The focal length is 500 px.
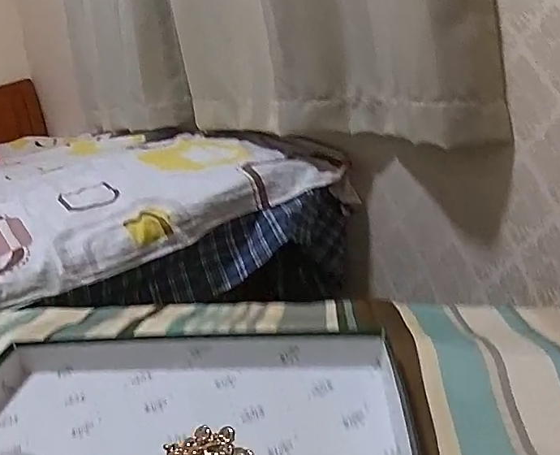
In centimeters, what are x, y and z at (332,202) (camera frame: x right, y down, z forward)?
(11.4, -5.7, 108.8)

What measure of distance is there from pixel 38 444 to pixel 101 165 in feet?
3.083

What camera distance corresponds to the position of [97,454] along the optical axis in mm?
299

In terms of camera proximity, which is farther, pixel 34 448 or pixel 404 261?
pixel 404 261

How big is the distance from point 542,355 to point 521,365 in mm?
32

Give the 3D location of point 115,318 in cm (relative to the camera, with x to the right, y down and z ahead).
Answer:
(-17.8, 9.6, 51.3)

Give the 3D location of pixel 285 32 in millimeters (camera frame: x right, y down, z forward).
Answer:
(25, -401, 960)

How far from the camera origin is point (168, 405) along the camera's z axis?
0.352 metres

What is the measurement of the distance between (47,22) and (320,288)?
2.042 meters

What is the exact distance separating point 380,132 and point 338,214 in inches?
8.94

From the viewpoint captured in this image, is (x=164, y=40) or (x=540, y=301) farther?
(x=164, y=40)

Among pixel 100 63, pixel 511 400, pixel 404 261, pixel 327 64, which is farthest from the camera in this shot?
pixel 100 63

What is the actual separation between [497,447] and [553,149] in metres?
0.616

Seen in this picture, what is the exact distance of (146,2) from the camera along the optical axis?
1305mm

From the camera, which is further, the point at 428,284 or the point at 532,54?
the point at 428,284

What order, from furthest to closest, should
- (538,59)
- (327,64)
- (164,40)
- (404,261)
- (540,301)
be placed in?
(164,40)
(404,261)
(327,64)
(540,301)
(538,59)

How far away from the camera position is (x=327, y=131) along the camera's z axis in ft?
3.645

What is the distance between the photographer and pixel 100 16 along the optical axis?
4.843 feet

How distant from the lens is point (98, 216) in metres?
0.854

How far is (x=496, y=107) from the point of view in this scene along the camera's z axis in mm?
778

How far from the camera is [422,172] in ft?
3.154

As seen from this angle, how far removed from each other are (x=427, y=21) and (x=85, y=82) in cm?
139.7

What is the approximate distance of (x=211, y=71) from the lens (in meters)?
1.242
